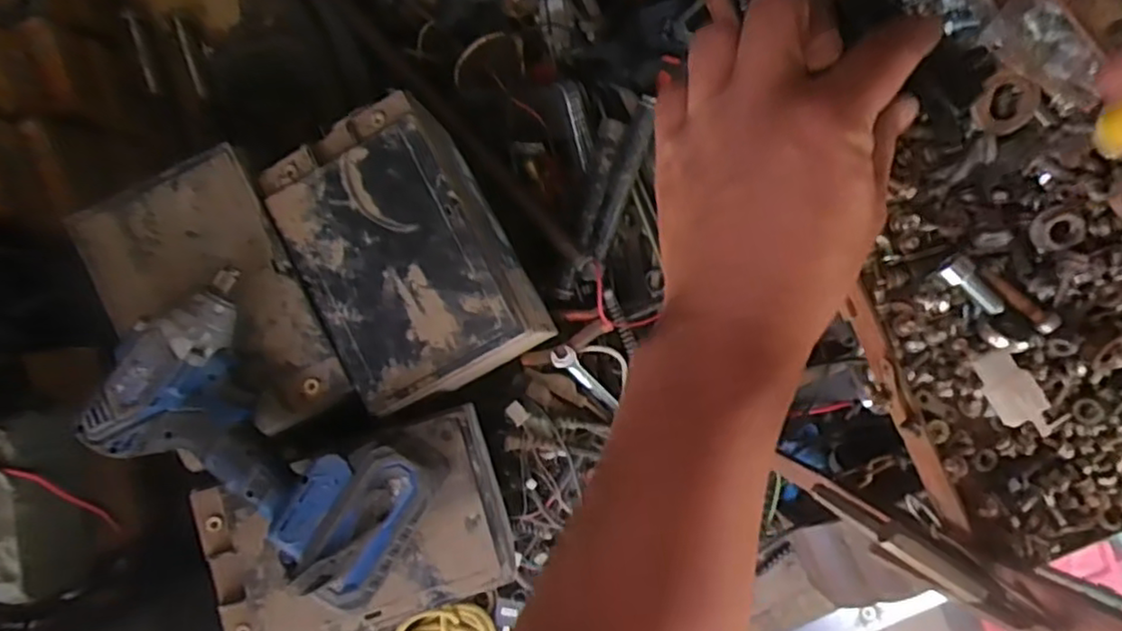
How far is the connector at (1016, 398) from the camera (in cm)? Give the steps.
Opposite edges: (988, 352), (1044, 436)
Real size ≈ 4.0 cm
Size in the image = √((1044 - 988)² + (436 - 352)²) = 101 px
Focal length ≈ 670 px
Distance from the camera = focal length · real size / size in the image = 670 · 4.0 / 101 = 26.5 cm
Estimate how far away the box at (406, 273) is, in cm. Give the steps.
Opposite edges: (332, 127), (471, 382)
Real size ≈ 23.9 cm
Size in the image = √((471 - 332)² + (382 - 127)²) = 290 px
Distance from the camera = focal length · real size / size in the image = 670 · 23.9 / 290 = 55.2 cm
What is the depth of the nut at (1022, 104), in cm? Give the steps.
Opposite edges: (1019, 74), (985, 132)
Real size ≈ 2.6 cm
Size in the image = √((1019 - 985)² + (132 - 74)²) = 67 px
Distance from the camera = focal length · real size / size in the image = 670 · 2.6 / 67 = 26.0 cm
